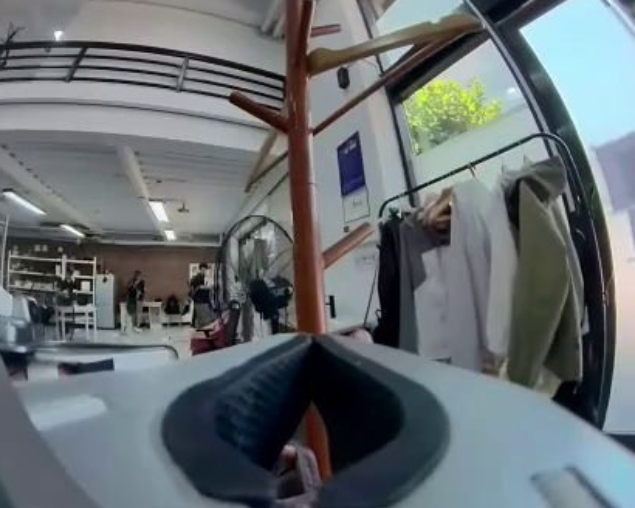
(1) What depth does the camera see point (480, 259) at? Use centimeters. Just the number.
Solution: 68
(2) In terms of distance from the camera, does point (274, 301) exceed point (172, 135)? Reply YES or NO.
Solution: NO
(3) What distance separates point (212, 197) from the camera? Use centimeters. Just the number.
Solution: 361
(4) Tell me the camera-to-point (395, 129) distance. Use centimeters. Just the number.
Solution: 155
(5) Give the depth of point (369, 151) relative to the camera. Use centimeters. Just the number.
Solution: 146
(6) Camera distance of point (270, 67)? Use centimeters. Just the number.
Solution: 242
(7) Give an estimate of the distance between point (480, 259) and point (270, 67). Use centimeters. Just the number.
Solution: 319
